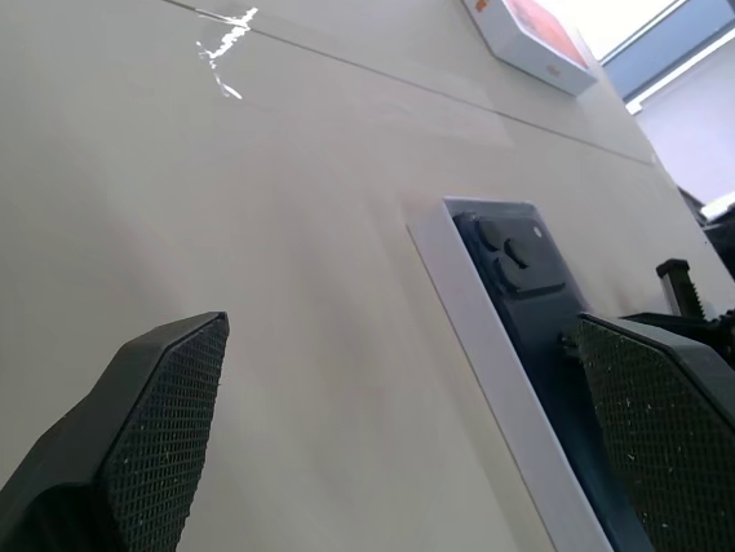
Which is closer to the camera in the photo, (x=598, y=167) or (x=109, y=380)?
(x=109, y=380)

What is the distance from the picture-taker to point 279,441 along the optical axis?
13.5cm

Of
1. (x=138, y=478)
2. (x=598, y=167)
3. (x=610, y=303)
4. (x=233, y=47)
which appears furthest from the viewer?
(x=598, y=167)

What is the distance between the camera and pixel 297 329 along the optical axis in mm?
159

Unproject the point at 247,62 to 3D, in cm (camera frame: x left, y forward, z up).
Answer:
(4.9, 20.8, 8.8)

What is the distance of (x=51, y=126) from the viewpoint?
0.444ft

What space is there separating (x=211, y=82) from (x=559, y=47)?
395 millimetres

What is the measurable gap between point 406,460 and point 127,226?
0.110 metres

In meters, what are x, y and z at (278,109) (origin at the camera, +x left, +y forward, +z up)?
(0.036, 0.206, 0.068)

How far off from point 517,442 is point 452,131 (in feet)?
0.605

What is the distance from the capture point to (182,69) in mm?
182

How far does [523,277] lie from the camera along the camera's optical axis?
232 millimetres

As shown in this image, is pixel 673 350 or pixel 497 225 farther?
pixel 497 225

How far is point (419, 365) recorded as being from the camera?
18.9cm

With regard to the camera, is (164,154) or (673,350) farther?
(164,154)

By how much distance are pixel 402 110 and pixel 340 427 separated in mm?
183

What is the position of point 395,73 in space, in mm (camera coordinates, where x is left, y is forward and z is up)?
(-16, 290, 116)

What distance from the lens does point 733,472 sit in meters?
0.061

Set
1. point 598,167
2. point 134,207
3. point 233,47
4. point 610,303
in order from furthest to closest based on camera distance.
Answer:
1. point 598,167
2. point 610,303
3. point 233,47
4. point 134,207

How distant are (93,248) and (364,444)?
95 millimetres

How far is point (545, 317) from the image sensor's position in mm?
229

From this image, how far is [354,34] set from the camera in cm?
27.9

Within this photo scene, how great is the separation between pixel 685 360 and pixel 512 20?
40.0 cm
